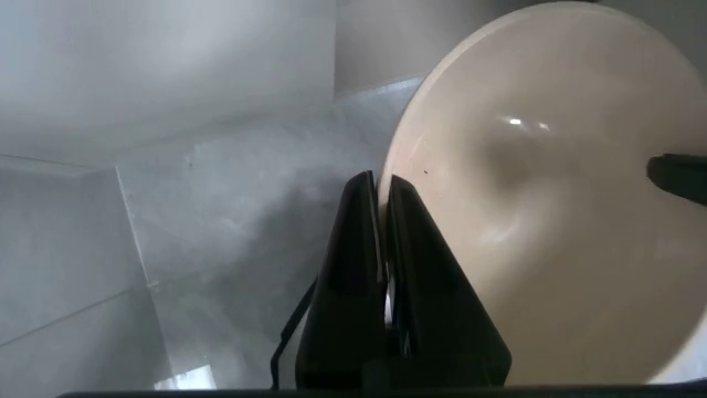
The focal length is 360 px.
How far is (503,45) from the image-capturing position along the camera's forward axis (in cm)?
12.8

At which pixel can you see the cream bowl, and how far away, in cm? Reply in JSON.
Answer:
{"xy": [554, 199], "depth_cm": 16.9}

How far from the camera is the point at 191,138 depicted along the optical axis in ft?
1.833

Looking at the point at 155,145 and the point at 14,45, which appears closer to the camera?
the point at 14,45

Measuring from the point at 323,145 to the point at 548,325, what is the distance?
59.4cm

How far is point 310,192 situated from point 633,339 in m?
0.607

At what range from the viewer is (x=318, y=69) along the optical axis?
16.42 inches

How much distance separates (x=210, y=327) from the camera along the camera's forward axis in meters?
0.707

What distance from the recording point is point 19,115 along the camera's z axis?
32.9 centimetres

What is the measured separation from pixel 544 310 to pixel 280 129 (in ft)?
2.039

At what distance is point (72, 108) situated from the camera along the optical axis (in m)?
0.347

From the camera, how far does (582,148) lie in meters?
0.163

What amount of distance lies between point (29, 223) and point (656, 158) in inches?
24.89

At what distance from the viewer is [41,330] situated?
43.4 centimetres

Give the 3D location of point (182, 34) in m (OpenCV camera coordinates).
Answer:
(-0.134, -0.132, 0.280)

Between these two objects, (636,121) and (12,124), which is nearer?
(636,121)

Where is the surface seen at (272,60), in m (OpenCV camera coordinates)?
(-0.082, -0.144, 0.363)
